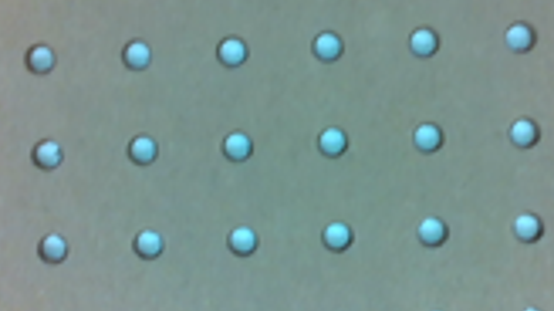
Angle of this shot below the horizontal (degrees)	87°
